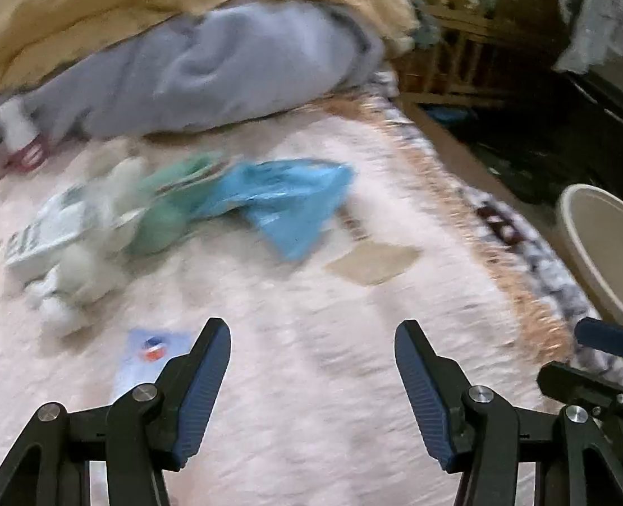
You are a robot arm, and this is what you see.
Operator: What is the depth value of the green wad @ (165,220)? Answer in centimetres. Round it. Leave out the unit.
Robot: 26
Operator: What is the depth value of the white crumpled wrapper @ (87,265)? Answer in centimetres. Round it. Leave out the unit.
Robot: 21
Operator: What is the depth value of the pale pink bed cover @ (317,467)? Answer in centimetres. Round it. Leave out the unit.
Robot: 16
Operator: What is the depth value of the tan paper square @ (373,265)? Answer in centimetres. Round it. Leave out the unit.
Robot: 26
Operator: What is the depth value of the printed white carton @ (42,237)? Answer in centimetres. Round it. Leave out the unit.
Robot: 24
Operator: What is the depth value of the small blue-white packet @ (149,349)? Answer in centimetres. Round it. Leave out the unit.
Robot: 20
